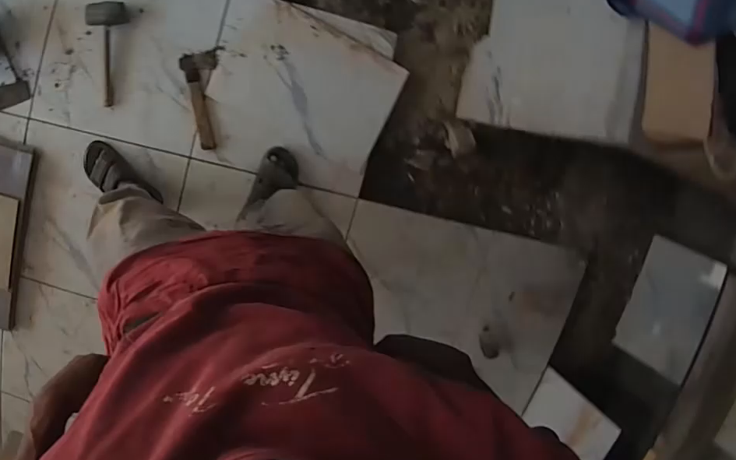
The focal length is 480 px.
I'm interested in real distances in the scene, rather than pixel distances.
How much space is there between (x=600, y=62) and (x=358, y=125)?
0.751 metres

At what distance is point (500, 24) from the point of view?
130.2 cm

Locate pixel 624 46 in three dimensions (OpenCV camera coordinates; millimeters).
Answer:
(527, -318, 793)

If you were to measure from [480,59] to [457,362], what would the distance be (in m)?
1.112

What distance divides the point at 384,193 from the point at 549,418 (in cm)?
129.8

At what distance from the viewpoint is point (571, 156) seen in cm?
171.6

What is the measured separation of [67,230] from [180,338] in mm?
1190

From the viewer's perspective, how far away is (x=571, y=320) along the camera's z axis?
1984 mm

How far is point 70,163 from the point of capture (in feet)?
3.958

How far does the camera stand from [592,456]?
1547 millimetres

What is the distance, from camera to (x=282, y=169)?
4.420 feet

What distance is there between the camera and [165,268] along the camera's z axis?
541 millimetres

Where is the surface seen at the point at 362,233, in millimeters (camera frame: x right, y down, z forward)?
(-16, 10, 1507)

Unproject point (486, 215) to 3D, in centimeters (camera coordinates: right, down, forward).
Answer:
(42.0, -4.0, 165.8)

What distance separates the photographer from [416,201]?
1547mm

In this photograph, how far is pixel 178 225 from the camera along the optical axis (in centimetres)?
74.1
